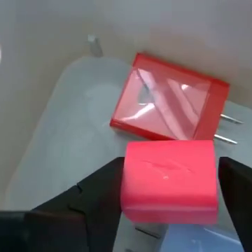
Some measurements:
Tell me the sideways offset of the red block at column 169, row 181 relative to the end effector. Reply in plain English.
The lateral offset of the red block at column 169, row 181 from the gripper fingertips is 3 mm left.

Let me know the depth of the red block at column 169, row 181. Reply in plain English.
The red block at column 169, row 181 has a depth from the camera of 88 mm.

